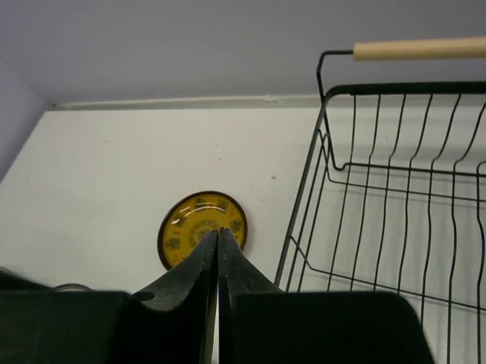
Prompt: Centring the dish rack at 388,216 horizontally in the frame: does it need to travel right or left?
Response: left

Prompt: Toward the yellow-brown plate at 202,212: must the dish rack at 388,216 shift left or right in the frame?
Response: left

Prompt: In the direction the gripper is pointing, would moving 110 mm take the fingertips beyond the yellow-brown plate at 202,212? True or false?
Response: false

